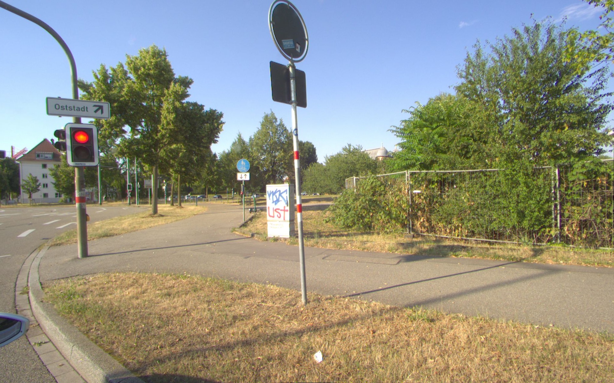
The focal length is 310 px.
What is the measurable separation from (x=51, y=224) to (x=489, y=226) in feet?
65.9

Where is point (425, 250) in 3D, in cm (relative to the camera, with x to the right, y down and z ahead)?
(255, 111, 681)

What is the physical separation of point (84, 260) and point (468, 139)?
1100 cm

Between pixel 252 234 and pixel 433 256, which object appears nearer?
pixel 433 256

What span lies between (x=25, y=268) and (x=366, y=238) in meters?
7.81

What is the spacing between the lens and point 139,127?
17.4m

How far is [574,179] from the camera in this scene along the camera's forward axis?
22.4 feet

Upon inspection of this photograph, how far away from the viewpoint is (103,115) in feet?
25.6

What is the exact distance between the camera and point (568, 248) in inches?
277

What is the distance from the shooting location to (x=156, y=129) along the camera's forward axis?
1984cm

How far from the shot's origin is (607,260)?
5396 mm

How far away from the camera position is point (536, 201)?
24.2 feet

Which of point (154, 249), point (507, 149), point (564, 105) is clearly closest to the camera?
point (564, 105)

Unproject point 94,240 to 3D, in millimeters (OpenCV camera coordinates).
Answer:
(-7119, 1394, 10485)

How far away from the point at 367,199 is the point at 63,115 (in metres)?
9.33

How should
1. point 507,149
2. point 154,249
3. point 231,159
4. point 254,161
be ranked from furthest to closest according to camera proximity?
point 231,159 > point 254,161 > point 154,249 > point 507,149

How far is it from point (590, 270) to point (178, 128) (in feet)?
57.1

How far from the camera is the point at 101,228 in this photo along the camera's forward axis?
42.4 feet

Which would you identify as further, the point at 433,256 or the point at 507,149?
the point at 507,149

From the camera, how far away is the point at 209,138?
18.0 meters

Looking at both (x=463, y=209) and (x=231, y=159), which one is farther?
(x=231, y=159)

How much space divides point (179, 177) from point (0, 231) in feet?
52.9

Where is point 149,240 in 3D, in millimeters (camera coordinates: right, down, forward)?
(-5097, 1325, 10124)
